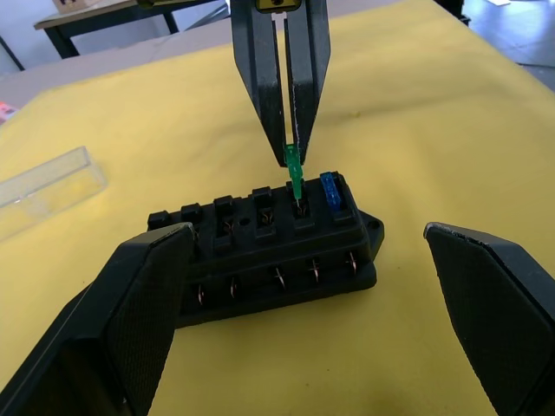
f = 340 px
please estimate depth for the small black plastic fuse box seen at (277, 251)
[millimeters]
129 millimeters or so.
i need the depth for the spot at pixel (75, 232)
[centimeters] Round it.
I'd estimate 21 centimeters.
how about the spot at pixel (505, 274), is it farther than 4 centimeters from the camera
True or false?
true
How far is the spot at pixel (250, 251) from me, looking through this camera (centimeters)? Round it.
Its depth is about 13 centimeters.
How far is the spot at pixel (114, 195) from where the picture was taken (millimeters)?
Approximately 227 millimeters.
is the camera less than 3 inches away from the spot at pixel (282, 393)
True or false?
false
